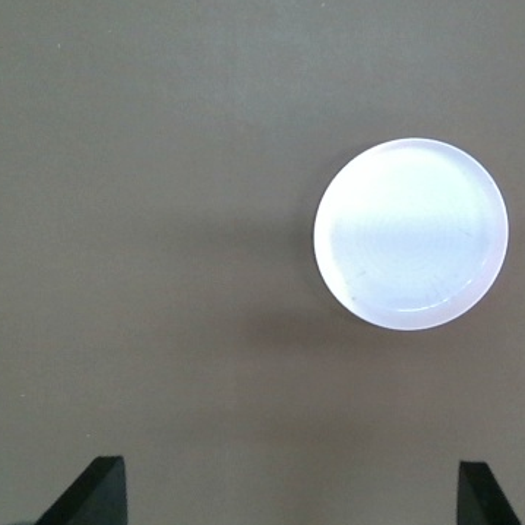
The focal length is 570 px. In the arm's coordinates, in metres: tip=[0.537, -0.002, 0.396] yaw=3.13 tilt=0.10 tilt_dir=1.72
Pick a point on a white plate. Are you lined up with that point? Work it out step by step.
White plate: pixel (410, 223)
Where the gripper would land: (312, 244)
Gap right in the image ≈ 0.096 m
Gap up in the image ≈ 0.019 m
Image right, in the arm's axes = (cos(yaw), sin(yaw)) = (cos(3.13), sin(3.13)) = (-1.000, 0.012)
Image up, in the arm's axes = (-sin(yaw), cos(yaw)) = (-0.012, -1.000)
Move = gap right × image right + gap up × image up = 0.096 × (-1.000, 0.012) + 0.019 × (-0.012, -1.000) = (-0.096, -0.018) m
Goal = tip + move = (0.537, -0.002) + (-0.096, -0.018) = (0.441, -0.020) m
Distance to move = √((-0.096)² + (-0.018)²) = 0.098 m
Lined up (within 0.02 m)? 0.098 ≥ 0.02, so no
